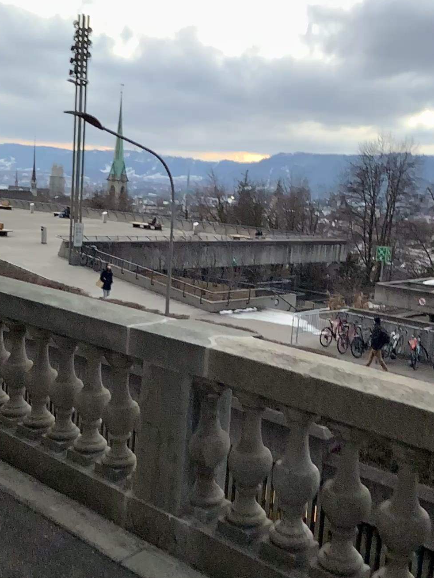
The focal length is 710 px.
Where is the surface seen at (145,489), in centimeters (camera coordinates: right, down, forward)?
(-36, 100, 355)

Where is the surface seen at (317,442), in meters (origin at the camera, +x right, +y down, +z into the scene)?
(0.41, 0.64, 2.91)

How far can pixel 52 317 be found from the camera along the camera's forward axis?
13.5 ft

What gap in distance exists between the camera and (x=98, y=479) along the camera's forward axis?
12.5ft

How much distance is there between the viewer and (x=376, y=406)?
263 cm

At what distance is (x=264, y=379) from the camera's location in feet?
9.84

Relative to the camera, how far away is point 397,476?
2.68m

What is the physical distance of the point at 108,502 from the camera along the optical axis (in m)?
3.75

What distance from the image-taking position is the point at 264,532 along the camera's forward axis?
312 cm

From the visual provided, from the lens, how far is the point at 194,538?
131 inches

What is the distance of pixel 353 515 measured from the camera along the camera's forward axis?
111 inches

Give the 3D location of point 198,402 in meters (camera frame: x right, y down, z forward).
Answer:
(-0.09, 0.54, 3.36)
